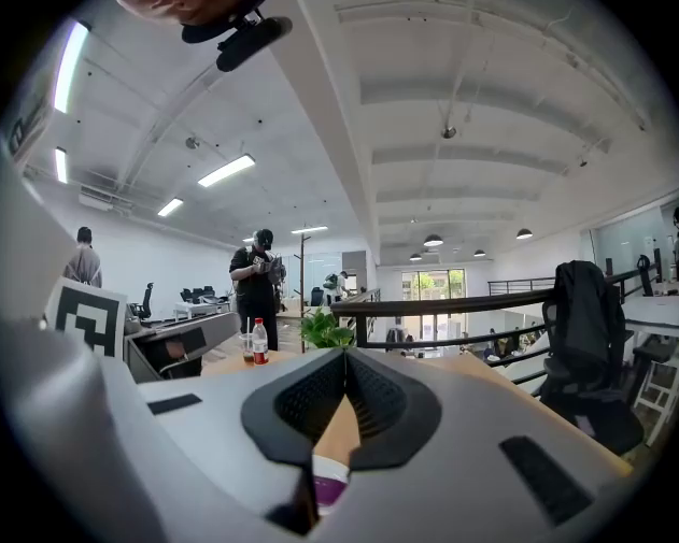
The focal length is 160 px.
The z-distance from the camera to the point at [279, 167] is 121 in.
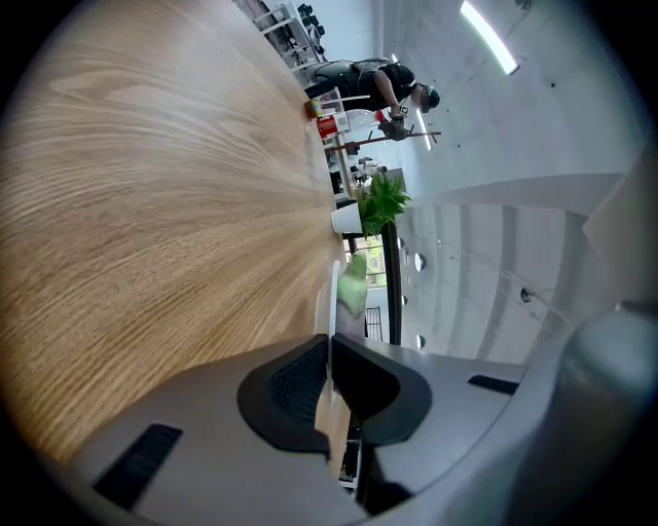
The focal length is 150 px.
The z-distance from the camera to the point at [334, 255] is 19 in.
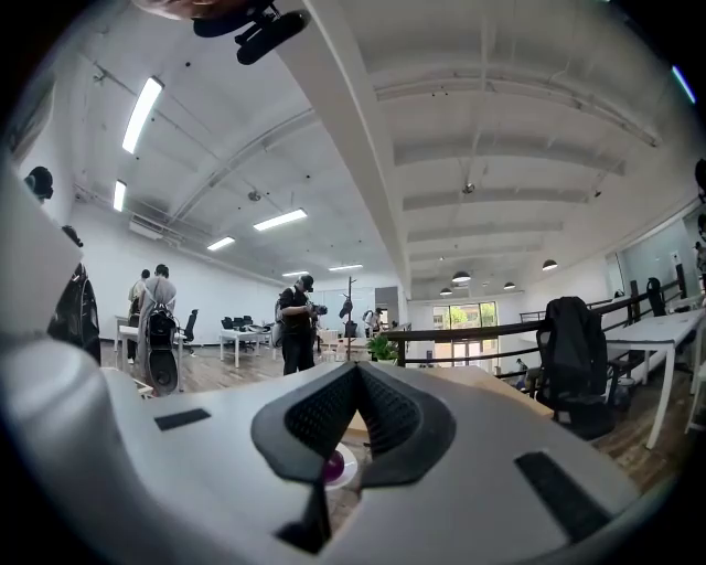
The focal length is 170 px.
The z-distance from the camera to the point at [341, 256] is 251 in.
